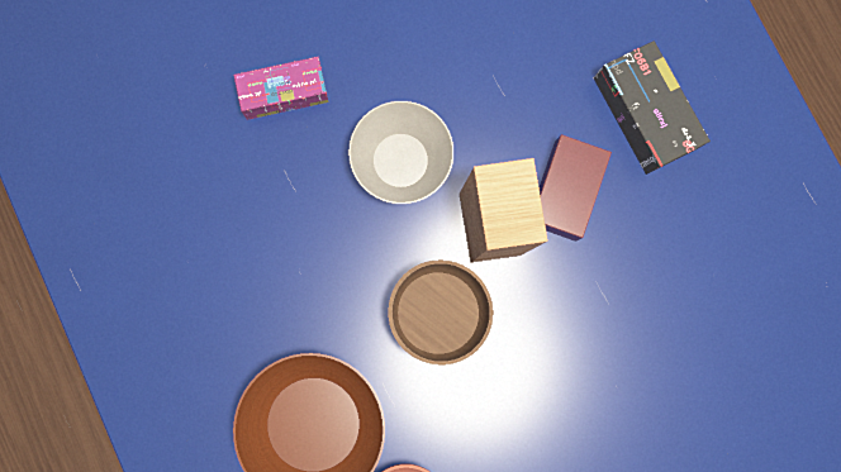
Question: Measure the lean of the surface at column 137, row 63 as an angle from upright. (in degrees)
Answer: about 90°

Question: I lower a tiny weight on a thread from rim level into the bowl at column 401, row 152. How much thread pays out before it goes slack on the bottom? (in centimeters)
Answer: about 4.1 cm

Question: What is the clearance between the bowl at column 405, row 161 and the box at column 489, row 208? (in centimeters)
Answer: about 1.8 cm

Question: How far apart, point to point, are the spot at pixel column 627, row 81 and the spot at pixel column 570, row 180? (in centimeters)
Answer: about 11.4 cm

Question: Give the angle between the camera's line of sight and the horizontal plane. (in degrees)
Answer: about 83°

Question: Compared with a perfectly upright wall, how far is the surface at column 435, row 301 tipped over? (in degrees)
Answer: about 90°

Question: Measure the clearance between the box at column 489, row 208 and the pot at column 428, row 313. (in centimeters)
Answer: about 1.0 cm

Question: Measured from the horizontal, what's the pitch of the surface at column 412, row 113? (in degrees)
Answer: about 63°

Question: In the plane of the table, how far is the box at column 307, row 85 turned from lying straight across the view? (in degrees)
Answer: about 13°

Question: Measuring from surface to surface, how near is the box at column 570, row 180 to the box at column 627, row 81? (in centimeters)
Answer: about 3.1 cm

